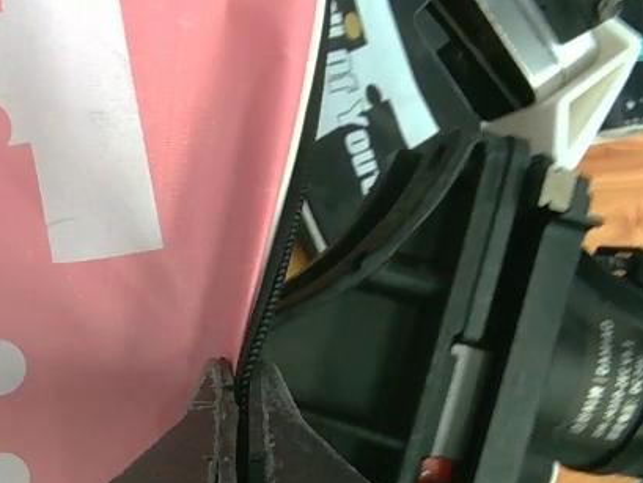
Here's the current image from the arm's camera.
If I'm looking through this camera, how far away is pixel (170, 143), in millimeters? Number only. 170
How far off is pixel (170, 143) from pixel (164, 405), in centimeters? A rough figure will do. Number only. 7
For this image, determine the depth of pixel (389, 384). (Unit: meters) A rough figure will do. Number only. 0.17
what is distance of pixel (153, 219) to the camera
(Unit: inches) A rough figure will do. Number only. 7
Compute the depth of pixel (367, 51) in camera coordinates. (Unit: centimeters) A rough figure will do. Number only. 34
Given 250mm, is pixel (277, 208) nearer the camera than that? Yep.
